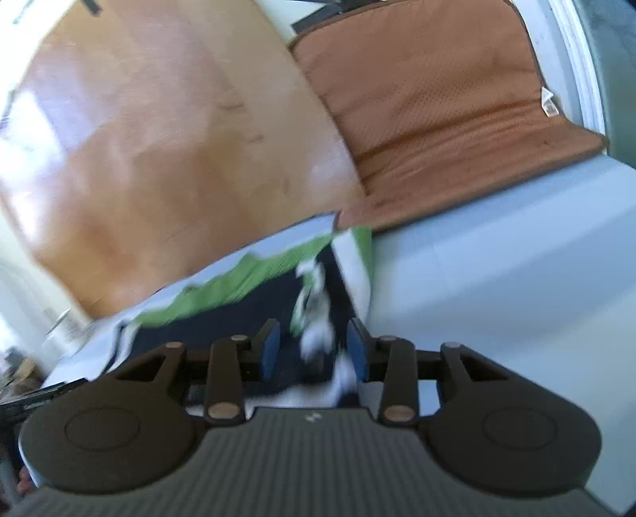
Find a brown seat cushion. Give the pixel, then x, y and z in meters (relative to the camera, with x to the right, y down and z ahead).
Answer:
(449, 107), at (0.174, -0.193, 0.314)

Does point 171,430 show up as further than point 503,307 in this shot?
No

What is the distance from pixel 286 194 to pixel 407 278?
266mm

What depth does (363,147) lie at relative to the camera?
0.354 m

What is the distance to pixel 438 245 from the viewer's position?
0.660 ft

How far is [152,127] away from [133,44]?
0.145m

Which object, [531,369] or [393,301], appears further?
[393,301]

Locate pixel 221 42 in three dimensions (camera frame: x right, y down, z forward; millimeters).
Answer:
(-124, -289, 304)

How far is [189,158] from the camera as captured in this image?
1.303 feet

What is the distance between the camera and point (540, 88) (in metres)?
0.280

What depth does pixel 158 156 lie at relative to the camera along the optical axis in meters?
0.394

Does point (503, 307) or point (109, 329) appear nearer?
point (503, 307)

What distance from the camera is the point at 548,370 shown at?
0.093m

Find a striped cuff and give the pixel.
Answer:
(318, 318)

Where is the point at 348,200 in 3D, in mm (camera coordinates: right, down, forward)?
(44, -73, 365)

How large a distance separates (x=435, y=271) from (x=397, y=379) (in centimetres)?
12.9

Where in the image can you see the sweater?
[239,294]

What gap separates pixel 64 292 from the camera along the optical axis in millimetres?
572

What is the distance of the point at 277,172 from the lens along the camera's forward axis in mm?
400

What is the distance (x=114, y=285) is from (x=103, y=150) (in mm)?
302
